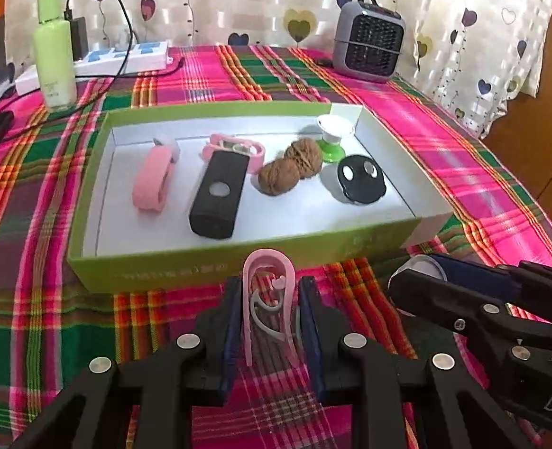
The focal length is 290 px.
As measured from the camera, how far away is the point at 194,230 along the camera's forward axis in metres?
0.170

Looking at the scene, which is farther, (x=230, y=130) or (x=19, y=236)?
(x=230, y=130)

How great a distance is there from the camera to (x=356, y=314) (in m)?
0.160

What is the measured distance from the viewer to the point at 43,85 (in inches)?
8.84

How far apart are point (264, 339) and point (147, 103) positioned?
0.272 meters

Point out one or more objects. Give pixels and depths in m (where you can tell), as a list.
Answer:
- plaid tablecloth [9, 316]
- pink clip [270, 256]: 0.121 m
- green tray [222, 268]

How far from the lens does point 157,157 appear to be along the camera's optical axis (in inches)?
7.28

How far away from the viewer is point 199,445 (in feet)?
0.334

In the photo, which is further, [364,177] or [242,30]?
[242,30]

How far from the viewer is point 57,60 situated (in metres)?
0.215

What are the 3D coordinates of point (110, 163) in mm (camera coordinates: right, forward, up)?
(-133, 203, 48)

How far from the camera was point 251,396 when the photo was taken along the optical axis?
0.123 m

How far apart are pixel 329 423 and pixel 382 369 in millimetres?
78

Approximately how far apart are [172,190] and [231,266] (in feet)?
0.280

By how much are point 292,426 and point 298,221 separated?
13.0cm

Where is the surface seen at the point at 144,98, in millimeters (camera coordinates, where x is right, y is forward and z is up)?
(-149, 284, 142)

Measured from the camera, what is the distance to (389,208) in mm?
223

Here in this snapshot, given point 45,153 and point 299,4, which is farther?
point 299,4
